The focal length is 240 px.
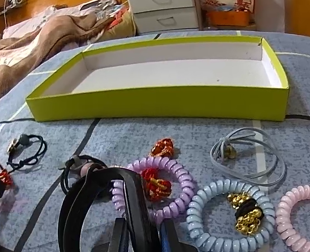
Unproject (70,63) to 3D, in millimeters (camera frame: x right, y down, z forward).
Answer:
(-124, -97, 337)

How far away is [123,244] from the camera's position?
0.274 feet

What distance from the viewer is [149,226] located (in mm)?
97

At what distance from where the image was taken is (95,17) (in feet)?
4.380

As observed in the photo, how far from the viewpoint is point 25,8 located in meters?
1.855

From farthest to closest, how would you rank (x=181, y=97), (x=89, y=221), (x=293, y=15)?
(x=293, y=15), (x=181, y=97), (x=89, y=221)

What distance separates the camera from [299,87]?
9.12 inches

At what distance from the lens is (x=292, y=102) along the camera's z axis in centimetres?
21.0

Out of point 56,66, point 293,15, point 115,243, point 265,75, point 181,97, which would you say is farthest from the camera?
point 293,15

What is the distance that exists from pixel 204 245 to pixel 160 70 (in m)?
0.238

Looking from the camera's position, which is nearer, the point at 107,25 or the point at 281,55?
the point at 281,55

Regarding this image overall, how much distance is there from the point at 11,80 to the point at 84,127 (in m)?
0.611

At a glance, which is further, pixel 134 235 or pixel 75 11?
pixel 75 11

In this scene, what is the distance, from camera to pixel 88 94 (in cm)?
22.2

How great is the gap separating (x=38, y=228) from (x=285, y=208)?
0.163 metres

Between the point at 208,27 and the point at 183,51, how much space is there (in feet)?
4.250

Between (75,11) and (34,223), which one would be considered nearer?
(34,223)

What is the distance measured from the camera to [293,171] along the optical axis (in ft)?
0.482

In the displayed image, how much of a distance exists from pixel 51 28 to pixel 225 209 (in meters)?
1.019

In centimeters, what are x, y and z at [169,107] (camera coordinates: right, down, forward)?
(1.3, -1.6, 21.1)

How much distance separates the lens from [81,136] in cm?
22.5

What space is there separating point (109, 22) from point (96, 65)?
1036mm

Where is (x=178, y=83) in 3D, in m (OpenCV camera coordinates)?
(0.027, -0.049, 0.270)
